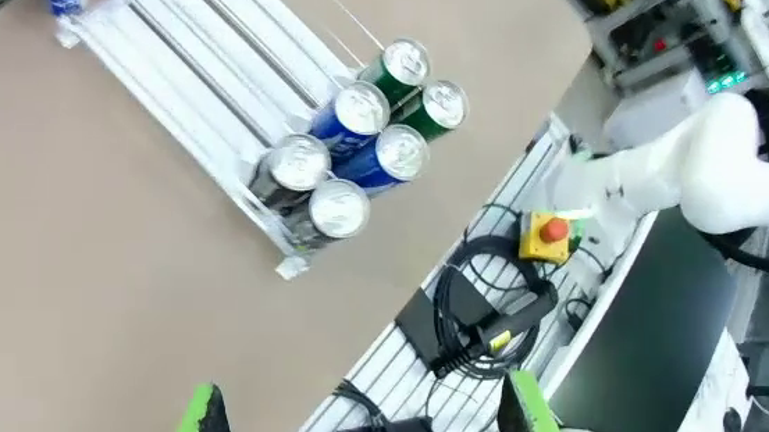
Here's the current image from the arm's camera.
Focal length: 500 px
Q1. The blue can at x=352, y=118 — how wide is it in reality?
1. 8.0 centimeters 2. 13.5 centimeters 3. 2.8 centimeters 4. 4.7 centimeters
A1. 4.

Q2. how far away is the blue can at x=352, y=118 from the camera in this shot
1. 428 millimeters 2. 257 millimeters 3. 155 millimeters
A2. 1.

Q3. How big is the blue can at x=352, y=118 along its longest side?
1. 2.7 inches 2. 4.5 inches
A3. 1.

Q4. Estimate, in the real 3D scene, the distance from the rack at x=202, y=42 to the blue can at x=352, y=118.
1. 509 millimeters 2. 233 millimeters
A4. 2.

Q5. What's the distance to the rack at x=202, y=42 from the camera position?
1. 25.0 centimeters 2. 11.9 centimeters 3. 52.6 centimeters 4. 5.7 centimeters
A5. 3.

